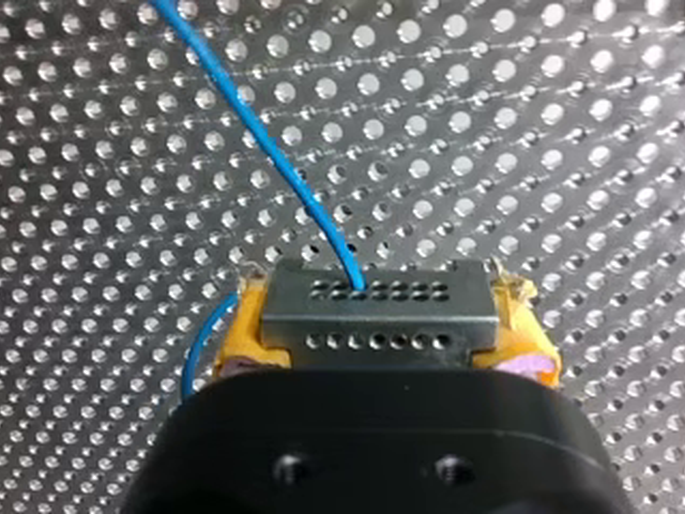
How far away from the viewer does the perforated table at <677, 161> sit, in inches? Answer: 10.6
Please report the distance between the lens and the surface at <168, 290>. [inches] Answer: 14.1
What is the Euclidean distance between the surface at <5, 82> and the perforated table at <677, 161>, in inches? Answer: 12.7
